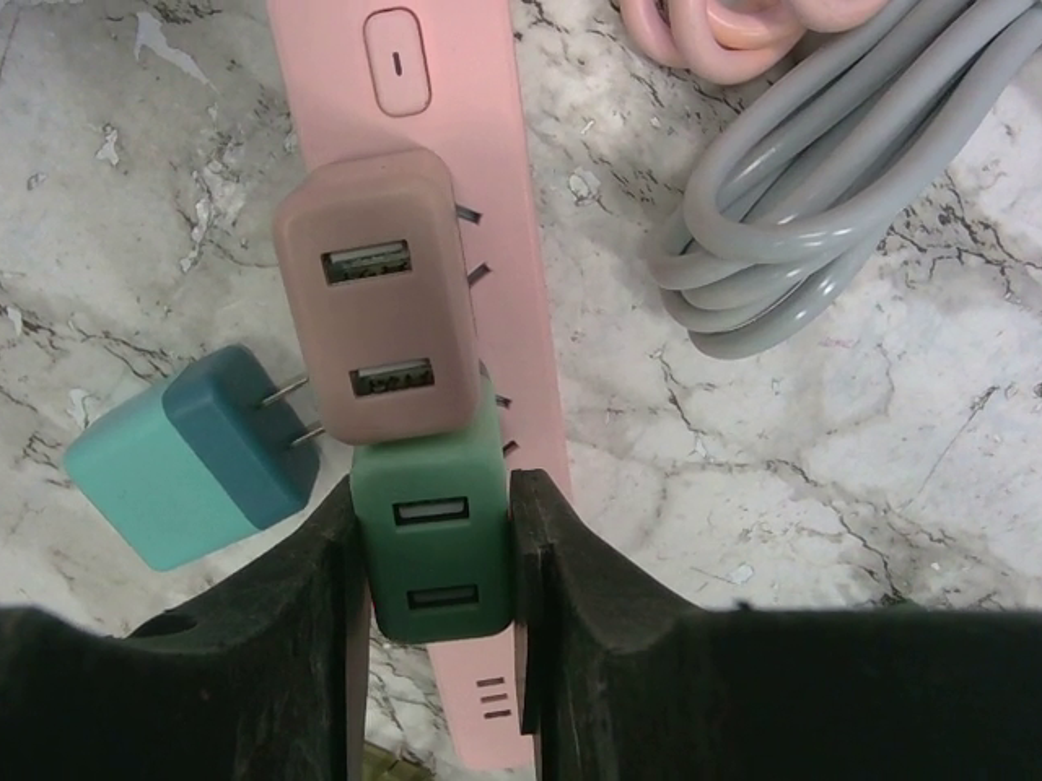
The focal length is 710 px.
Claim one: the teal charger at pixel <192, 471> sits left of the pink power strip at pixel <399, 72>. Claim two: the teal charger at pixel <192, 471> sits right of the pink power strip at pixel <399, 72>. Which claim is true, the first claim or the second claim?
(a) the first claim (b) the second claim
(a)
Would light from a torch held at the teal charger at pixel <192, 471> have to travel right or left across the picture to reach the pink power strip at pixel <399, 72>?
(a) left (b) right
(b)
Rotating the picture 90 degrees counterclockwise, which would sit farther left, the pink power strip at pixel <399, 72> or the green USB charger plug at pixel <429, 480>?
(a) the pink power strip (b) the green USB charger plug
(a)
If the green USB charger plug at pixel <429, 480> were moved to exactly where the teal charger at pixel <192, 471> is, would it look smaller in the photo?
(a) no (b) yes
(b)
If the camera focused exactly on the green USB charger plug at pixel <429, 480>, would the teal charger at pixel <192, 471> be blurred because it lies behind the focus or in front of the focus?
(a) behind the focus (b) in front of the focus
(a)
